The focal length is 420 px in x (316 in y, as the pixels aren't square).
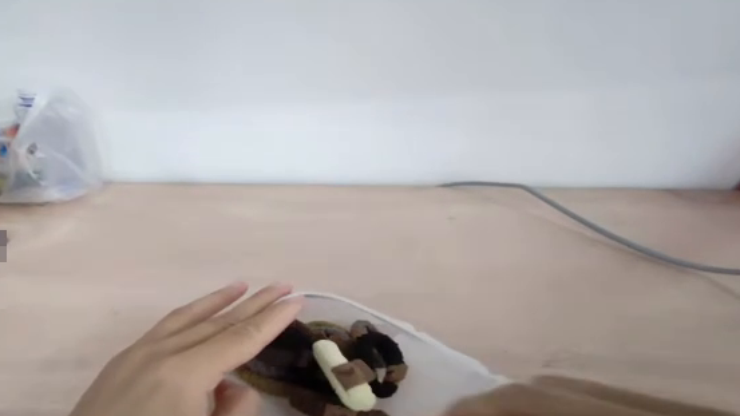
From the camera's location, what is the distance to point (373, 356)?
28.3 cm

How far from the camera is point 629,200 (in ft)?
2.326

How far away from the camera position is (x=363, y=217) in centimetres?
51.9

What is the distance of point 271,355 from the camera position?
24.7 cm

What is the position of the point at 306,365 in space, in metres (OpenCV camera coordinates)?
(-0.038, 0.126, 0.251)

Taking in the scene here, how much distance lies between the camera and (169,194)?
0.502 meters

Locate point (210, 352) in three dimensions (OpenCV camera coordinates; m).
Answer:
(-0.059, 0.074, 0.149)

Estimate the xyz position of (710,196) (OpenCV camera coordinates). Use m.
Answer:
(0.414, -0.016, 0.748)

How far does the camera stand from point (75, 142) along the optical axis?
42.2cm

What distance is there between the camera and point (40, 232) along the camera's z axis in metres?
0.367

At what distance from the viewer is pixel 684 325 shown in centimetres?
43.1

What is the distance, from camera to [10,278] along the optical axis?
12.01 inches
